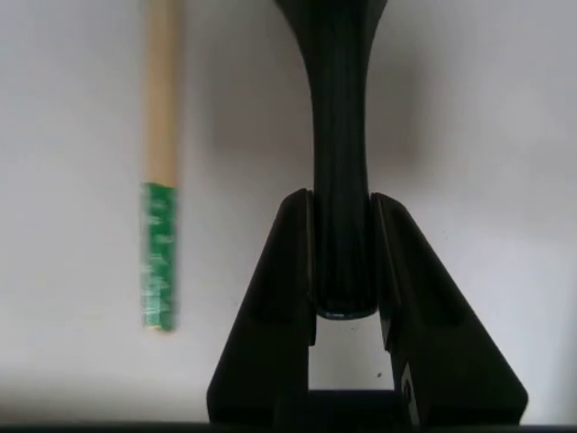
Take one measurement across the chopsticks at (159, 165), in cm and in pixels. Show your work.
Physical size ≈ 1.7 cm
Edges: (144, 165), (177, 166)
Apparent size = √((177 - 144)² + (166 - 165)²) = 33 px
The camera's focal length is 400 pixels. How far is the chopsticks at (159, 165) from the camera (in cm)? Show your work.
Depth = focal length · physical size / apparent size = 400 · 1.7 / 33 = 20.6 cm
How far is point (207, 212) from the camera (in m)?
0.203
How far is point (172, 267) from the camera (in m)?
0.209
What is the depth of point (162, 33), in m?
0.182
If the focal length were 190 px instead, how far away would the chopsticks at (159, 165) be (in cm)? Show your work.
Depth = focal length · physical size / apparent size = 190 · 1.7 / 33 = 9.8 cm
